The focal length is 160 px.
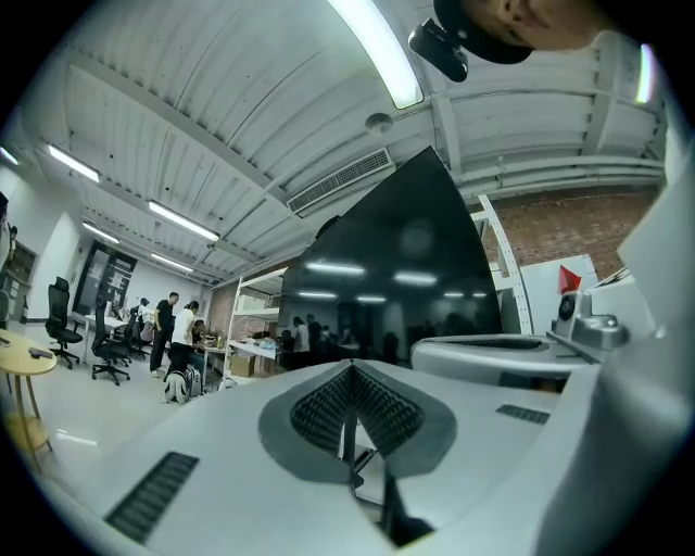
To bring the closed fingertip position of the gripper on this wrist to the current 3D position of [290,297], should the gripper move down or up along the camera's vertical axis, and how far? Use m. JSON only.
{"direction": "down", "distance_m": 0.066}

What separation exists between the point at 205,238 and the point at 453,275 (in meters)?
3.774

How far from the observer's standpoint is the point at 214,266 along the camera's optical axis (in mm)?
4209

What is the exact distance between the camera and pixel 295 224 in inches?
99.72

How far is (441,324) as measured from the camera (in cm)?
30.3

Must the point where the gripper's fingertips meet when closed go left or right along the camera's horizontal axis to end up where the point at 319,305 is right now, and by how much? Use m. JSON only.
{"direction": "left", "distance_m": 0.121}

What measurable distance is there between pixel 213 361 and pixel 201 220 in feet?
11.064

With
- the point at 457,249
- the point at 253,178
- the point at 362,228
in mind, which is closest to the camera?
the point at 457,249

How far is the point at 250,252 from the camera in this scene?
11.225 ft

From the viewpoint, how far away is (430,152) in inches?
14.86

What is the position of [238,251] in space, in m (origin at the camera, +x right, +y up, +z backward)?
(-2.358, 0.580, -3.174)

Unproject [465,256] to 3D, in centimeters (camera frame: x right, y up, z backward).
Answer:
(24.0, 4.3, -28.7)

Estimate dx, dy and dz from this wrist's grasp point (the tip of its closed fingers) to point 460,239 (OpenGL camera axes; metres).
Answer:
(0.232, 0.134, -0.188)

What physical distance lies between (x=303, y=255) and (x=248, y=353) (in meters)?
1.820

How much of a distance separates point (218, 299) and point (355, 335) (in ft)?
18.976

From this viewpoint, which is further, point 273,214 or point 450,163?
point 273,214

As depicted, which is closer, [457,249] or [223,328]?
[457,249]

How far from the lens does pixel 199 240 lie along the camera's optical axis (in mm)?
2668

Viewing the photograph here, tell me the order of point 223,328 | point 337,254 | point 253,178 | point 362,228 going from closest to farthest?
point 362,228
point 337,254
point 253,178
point 223,328

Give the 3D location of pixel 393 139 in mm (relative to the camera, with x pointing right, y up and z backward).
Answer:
(451, 1326, -1258)

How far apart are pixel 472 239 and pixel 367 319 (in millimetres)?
335

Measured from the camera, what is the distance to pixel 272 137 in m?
1.236

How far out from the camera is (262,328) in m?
2.645

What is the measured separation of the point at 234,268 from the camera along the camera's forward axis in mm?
4358

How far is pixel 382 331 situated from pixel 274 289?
7.419 feet

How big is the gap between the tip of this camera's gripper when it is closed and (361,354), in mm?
386
